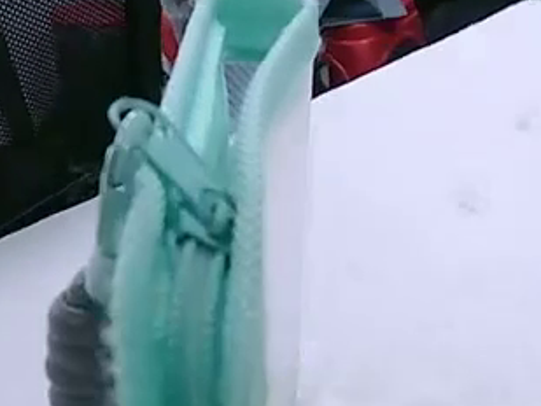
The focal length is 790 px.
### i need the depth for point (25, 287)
Estimated at 462 millimetres.

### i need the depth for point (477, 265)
Estimated at 437 millimetres.

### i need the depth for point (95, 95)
Estimated at 726 millimetres.

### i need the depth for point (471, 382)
Estimated at 364 millimetres.

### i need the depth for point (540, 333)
Estimated at 393 millimetres.

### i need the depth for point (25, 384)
Estimated at 392 millimetres.

